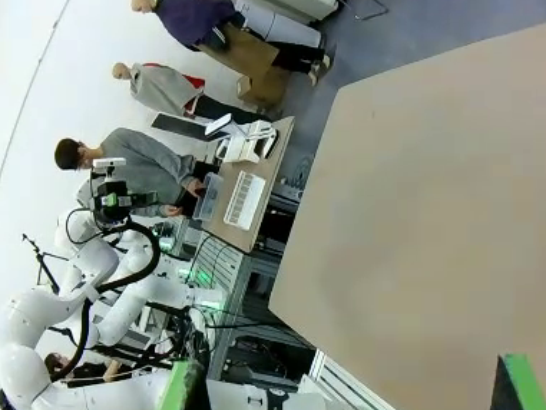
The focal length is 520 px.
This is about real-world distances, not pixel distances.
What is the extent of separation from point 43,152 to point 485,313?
3882 mm

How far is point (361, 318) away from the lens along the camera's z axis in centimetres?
86.2

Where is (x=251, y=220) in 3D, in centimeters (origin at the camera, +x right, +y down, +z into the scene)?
(-9.0, 6.1, 213.9)

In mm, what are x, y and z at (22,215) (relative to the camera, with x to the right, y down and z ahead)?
(-2008, 65, 3814)

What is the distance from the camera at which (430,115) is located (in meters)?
0.863

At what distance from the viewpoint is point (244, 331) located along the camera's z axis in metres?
2.163

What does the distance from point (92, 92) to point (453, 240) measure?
3.751m

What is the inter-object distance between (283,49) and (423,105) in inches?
130.93

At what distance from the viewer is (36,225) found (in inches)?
152.01

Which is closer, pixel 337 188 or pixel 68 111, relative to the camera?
pixel 337 188

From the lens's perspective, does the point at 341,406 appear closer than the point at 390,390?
No

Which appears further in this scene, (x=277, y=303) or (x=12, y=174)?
(x=12, y=174)

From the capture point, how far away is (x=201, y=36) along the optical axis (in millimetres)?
3563

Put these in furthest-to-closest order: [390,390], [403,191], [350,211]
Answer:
[350,211], [403,191], [390,390]

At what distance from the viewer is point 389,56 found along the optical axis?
10.431ft

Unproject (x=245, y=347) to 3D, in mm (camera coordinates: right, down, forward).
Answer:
(-150, 737, 2621)

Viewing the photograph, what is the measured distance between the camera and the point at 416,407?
25.54 inches

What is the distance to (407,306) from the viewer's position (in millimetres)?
754

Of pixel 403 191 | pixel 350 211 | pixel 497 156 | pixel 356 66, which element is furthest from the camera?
pixel 356 66

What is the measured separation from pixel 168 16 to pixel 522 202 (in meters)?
3.407

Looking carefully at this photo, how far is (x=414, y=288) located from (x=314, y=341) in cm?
30.8

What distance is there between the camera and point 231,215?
2.386 metres

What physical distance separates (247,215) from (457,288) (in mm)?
1583
